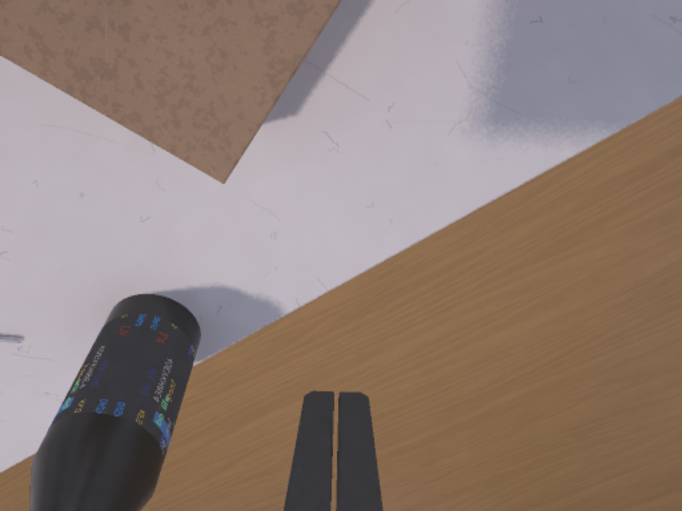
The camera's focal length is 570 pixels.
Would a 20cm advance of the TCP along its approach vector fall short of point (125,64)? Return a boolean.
false
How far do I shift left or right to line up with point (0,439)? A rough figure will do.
20cm to the left
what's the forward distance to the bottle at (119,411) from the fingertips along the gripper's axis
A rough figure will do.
approximately 6cm
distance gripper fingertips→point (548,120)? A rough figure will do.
approximately 16cm
